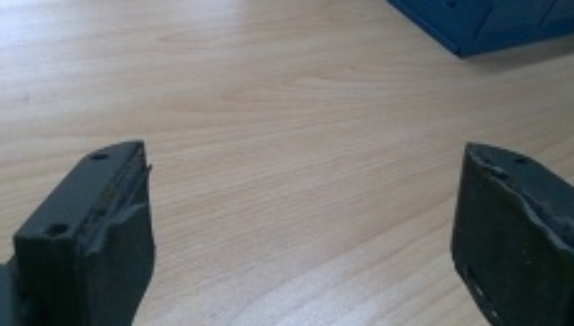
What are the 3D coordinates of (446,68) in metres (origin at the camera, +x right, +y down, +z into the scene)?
(0.105, -0.062, 0.363)

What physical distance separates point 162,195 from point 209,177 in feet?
0.08

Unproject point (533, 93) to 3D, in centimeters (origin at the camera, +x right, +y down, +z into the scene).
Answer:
(16.6, -4.7, 37.1)

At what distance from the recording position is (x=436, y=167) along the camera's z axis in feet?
0.92

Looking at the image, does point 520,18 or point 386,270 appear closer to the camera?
point 386,270

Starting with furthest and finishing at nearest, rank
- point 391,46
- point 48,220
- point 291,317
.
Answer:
point 391,46, point 291,317, point 48,220

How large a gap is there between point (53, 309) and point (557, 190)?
7.8 centimetres

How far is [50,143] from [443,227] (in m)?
0.18

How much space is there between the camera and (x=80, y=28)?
28.6 centimetres

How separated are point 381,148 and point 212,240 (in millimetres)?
112

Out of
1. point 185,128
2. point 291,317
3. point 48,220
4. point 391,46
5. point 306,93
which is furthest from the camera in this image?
point 391,46

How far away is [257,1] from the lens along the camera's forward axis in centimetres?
35.8

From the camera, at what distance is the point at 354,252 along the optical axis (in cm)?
22.4

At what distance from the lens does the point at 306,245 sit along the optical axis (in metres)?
0.22

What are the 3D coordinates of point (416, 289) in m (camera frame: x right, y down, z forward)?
(0.052, 0.052, 0.219)

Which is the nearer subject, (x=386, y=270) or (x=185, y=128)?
(x=386, y=270)

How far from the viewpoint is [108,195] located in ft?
0.28

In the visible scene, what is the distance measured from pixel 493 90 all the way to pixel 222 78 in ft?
0.60

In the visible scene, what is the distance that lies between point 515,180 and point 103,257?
67 millimetres

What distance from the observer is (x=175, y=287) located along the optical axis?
0.623 feet

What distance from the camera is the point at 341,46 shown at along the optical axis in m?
0.35

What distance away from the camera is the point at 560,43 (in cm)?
44.2

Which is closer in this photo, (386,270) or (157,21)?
(386,270)
